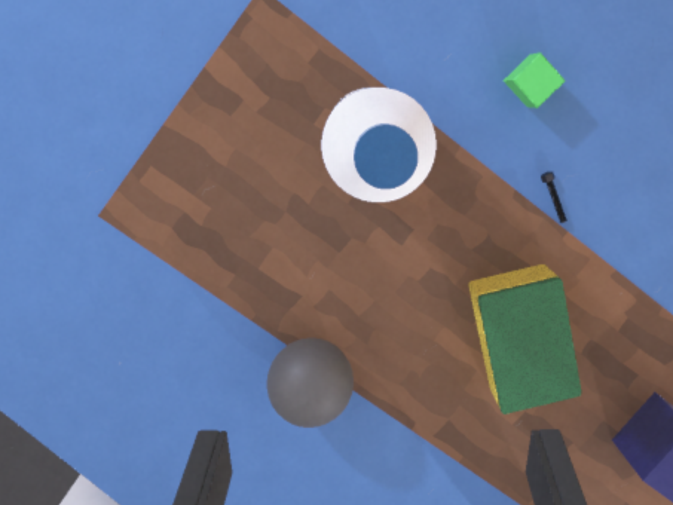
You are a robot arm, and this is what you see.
I want to know how far the sponge at pixel (526,337) is from the camera. No need to be exact. Say it as you would aloud.
forty-six centimetres
I need to know: is the block at pixel (534,80) nearer the camera than the bottle at pixel (379,144) is? Return a boolean.
false
What's the straight distance from the ball at pixel (309,382) over to the sponge at pixel (526,337)? No need to be exact. Say it as you would aloud.
seventeen centimetres
Quick one: depth of the ball at pixel (309,382)? No need to be exact. Say it as you would aloud.
forty-five centimetres
Between the bolt at pixel (554,195) and the bottle at pixel (379,144), how far is it? No need to be exact. Say it as you would aloud.
twenty-four centimetres
